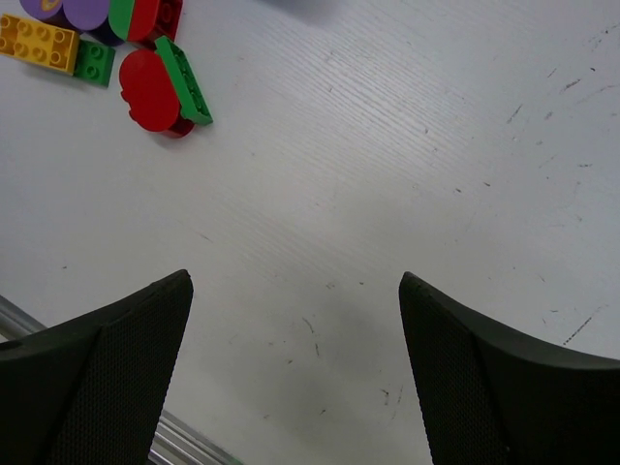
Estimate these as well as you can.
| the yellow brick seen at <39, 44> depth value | 29.6 cm. |
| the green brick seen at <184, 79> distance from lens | 28.2 cm. |
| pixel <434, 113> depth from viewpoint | 29.1 cm. |
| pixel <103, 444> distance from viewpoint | 8.8 cm. |
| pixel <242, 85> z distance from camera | 30.8 cm. |
